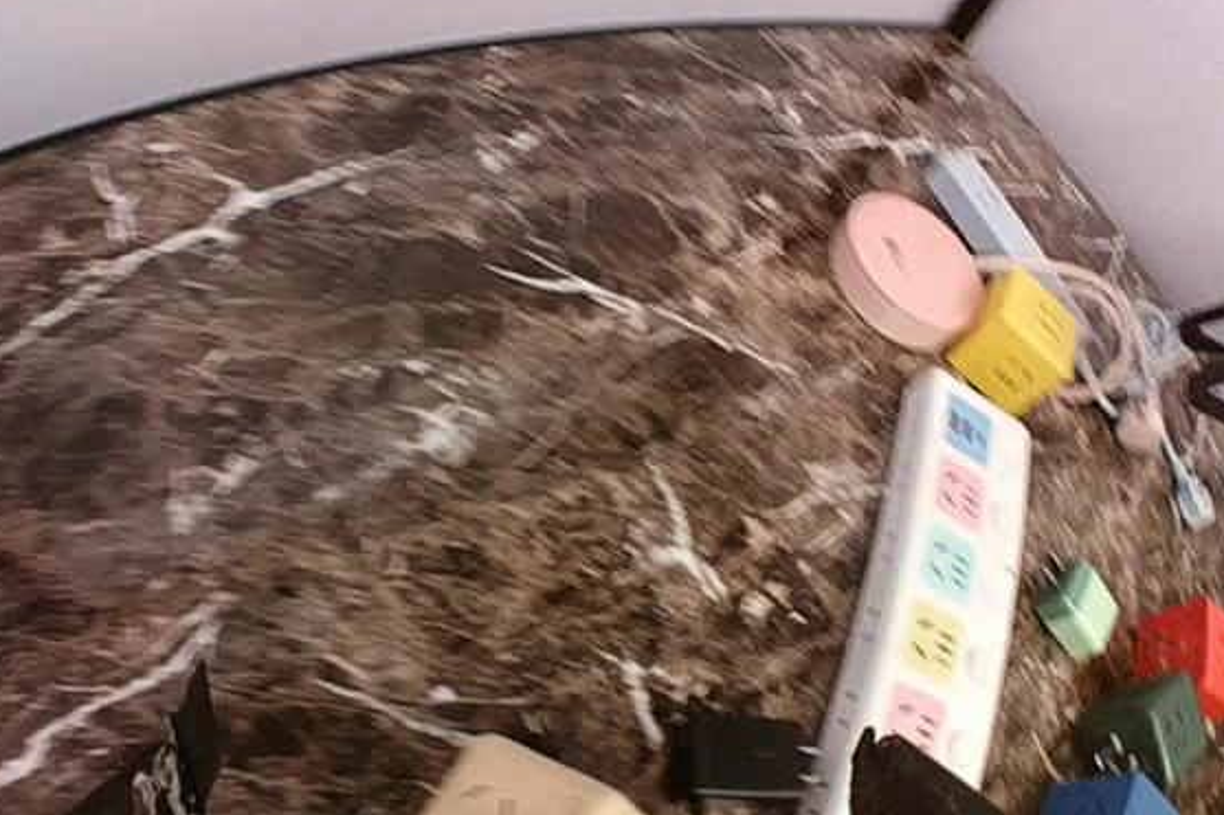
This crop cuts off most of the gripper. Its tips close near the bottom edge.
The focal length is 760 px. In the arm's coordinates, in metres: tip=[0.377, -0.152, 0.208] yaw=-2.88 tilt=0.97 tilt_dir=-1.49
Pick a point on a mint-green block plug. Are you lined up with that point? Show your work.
Mint-green block plug: at (1077, 609)
Where the gripper would land if it went straight down: (429, 797)
Offset right in the picture ~ 0.343 m
Offset up in the picture ~ 0.061 m
Picture right, in the arm's axes = (cos(yaw), sin(yaw)) = (cos(-2.88), sin(-2.88)) = (-0.966, -0.259)
Picture up, in the arm's axes = (-sin(yaw), cos(yaw)) = (0.259, -0.966)
Move = offset right * picture right + offset up * picture up = 0.343 * (-0.966, -0.259) + 0.061 * (0.259, -0.966) = (-0.316, -0.148) m
New position = tip + move = (0.377, -0.152) + (-0.316, -0.148) = (0.061, -0.300) m
Distance to move = sqrt((-0.316)**2 + (-0.148)**2) = 0.349 m
Lined up (within 0.02 m)? 0.349 >= 0.02, so no
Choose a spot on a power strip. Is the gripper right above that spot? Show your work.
Power strip: at (930, 635)
Where the gripper would land if it went straight down: (429, 797)
Offset right in the picture ~ 0.222 m
Offset up in the picture ~ 0.055 m
Picture right, in the arm's axes = (cos(yaw), sin(yaw)) = (cos(-2.88), sin(-2.88)) = (-0.966, -0.259)
Picture up, in the arm's axes = (-sin(yaw), cos(yaw)) = (0.259, -0.966)
Move = offset right * picture right + offset up * picture up = 0.222 * (-0.966, -0.259) + 0.055 * (0.259, -0.966) = (-0.200, -0.111) m
New position = tip + move = (0.377, -0.152) + (-0.200, -0.111) = (0.177, -0.263) m
Distance to move = sqrt((-0.200)**2 + (-0.111)**2) = 0.229 m
Lined up (within 0.02 m)? 0.229 >= 0.02, so no
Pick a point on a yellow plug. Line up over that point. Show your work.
Yellow plug: at (1018, 352)
Where the gripper would land if it went straight down: (429, 797)
Offset right in the picture ~ 0.327 m
Offset up in the picture ~ 0.211 m
Picture right, in the arm's axes = (cos(yaw), sin(yaw)) = (cos(-2.88), sin(-2.88)) = (-0.966, -0.259)
Picture up, in the arm's axes = (-sin(yaw), cos(yaw)) = (0.259, -0.966)
Move = offset right * picture right + offset up * picture up = 0.327 * (-0.966, -0.259) + 0.211 * (0.259, -0.966) = (-0.261, -0.289) m
New position = tip + move = (0.377, -0.152) + (-0.261, -0.289) = (0.116, -0.441) m
Distance to move = sqrt((-0.261)**2 + (-0.289)**2) = 0.389 m
Lined up before the move (within 0.02 m)? 0.389 >= 0.02, so no
